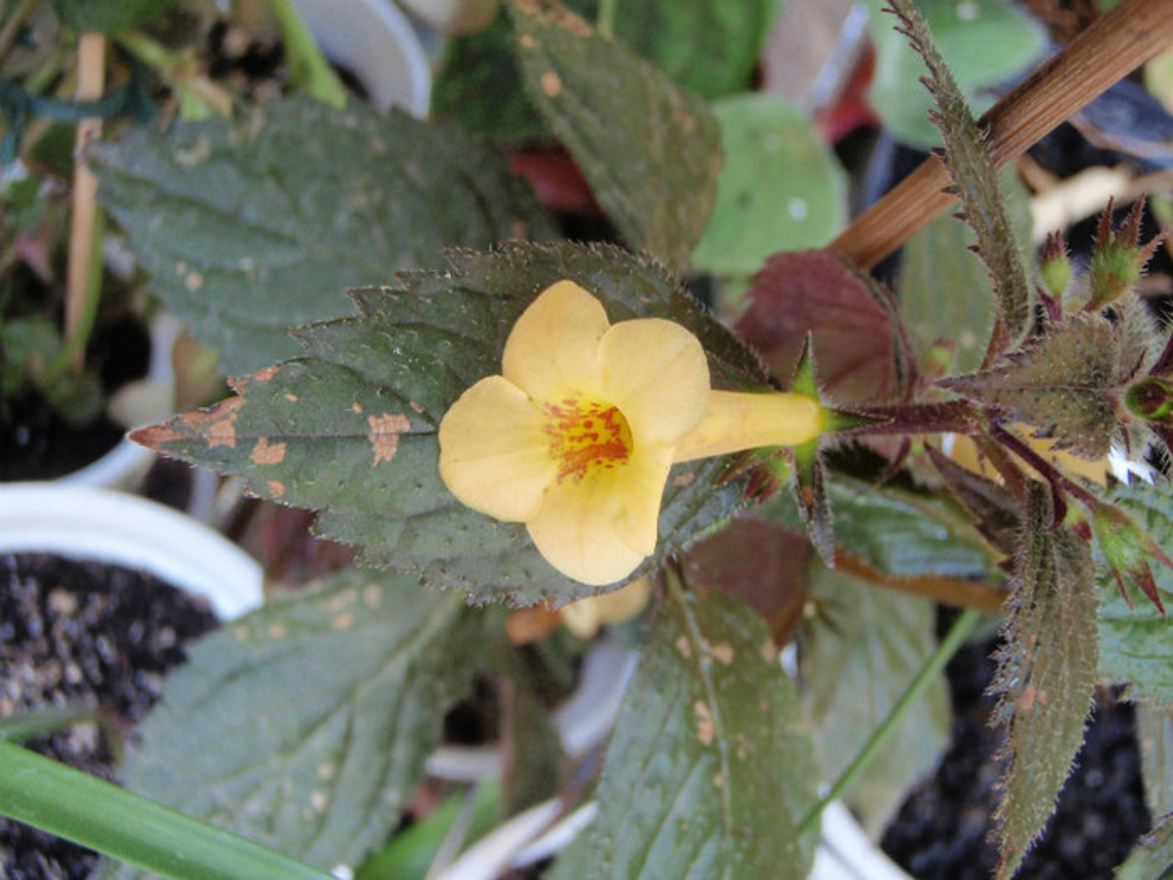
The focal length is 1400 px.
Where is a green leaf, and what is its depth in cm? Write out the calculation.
Location: (403, 399)
Edge pixels: (141, 440), (754, 359)
Size in the image = sqrt((754 - 141)**2 + (440 - 359)**2) = 618 px
Physical size ~ 5.2 cm
Depth = focal length * physical size / size in the image = 1400 * 5.2 / 618 = 11.8 cm
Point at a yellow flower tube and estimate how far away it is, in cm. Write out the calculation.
Location: (597, 429)
Edge pixels: (439, 466), (811, 399)
Size in the image = sqrt((811 - 439)**2 + (466 - 399)**2) = 378 px
Physical size ~ 3.0 cm
Depth = focal length * physical size / size in the image = 1400 * 3.0 / 378 = 11.1 cm
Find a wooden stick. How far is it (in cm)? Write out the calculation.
Location: (82, 198)
Edge pixels: (76, 366), (93, 34)
Size in the image = sqrt((93 - 76)**2 + (366 - 34)**2) = 332 px
Physical size ~ 4.2 cm
Depth = focal length * physical size / size in the image = 1400 * 4.2 / 332 = 17.7 cm
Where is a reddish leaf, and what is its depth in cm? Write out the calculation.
Location: (828, 324)
Edge pixels: (758, 274), (902, 384)
Size in the image = sqrt((902 - 758)**2 + (384 - 274)**2) = 181 px
Physical size ~ 1.8 cm
Depth = focal length * physical size / size in the image = 1400 * 1.8 / 181 = 13.9 cm
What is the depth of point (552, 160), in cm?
21.6
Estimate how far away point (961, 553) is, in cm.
14.8
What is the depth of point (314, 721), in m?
0.166
